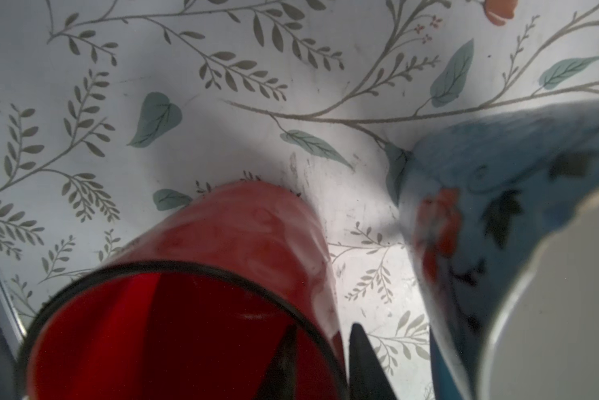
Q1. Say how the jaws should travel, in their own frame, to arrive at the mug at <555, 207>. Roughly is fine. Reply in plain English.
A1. Reaching the mug at <555, 207> means the fingers travel 37 millimetres to the right, 66 millimetres up and 26 millimetres back.

